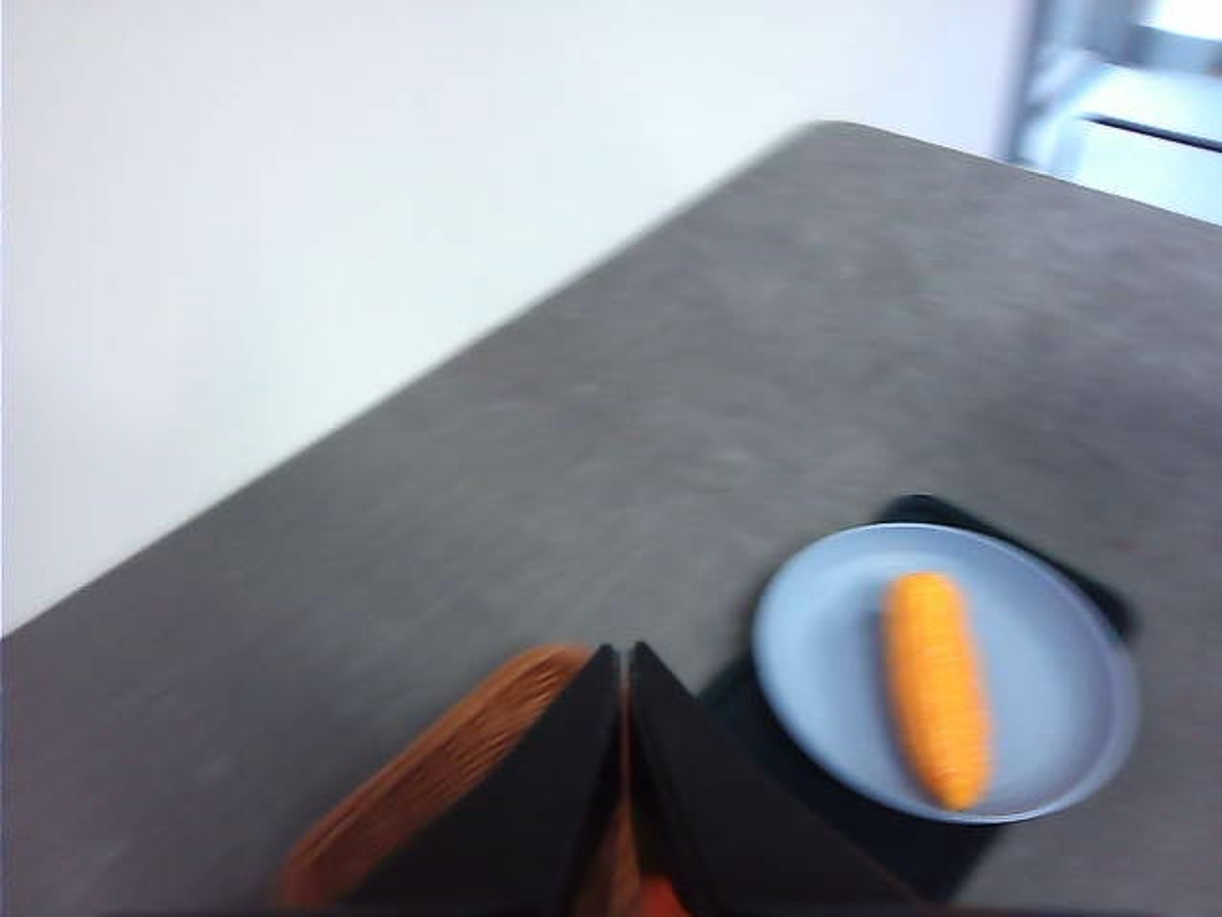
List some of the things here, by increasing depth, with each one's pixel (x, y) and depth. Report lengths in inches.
1. black tray: [934, 858], 17.9 in
2. light blue plate: [1062, 684], 20.3 in

